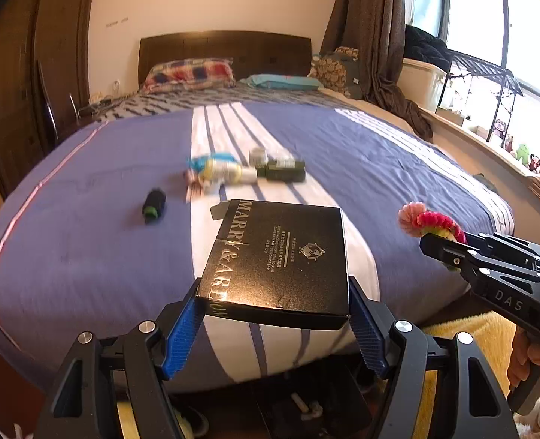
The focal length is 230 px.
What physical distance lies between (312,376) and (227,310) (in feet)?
1.93

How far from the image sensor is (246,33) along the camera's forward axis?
1.43 metres

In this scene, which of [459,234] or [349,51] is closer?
[459,234]

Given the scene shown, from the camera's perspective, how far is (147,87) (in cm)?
120.7

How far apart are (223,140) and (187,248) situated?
14.07 inches

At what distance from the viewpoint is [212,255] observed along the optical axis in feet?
0.36

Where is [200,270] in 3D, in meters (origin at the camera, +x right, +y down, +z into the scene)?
(-0.070, 0.051, 0.221)

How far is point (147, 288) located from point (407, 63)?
1.76m

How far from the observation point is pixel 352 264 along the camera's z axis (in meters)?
0.24

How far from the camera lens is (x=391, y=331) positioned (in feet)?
0.23

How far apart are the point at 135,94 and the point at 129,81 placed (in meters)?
0.41

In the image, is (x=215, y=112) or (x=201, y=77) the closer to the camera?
(x=215, y=112)

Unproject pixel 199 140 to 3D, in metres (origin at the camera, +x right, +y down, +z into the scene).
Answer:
(-0.173, -0.193, 0.522)

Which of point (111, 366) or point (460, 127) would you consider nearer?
point (111, 366)

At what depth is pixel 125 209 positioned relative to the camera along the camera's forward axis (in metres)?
0.29

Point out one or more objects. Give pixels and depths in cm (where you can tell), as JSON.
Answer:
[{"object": "window rack", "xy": [485, 71]}, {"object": "flat black box", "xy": [281, 265], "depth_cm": 10.8}, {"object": "purple cover", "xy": [387, 174], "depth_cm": 42.2}]

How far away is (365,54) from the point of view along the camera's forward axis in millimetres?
1260

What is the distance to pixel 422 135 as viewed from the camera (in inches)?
40.72
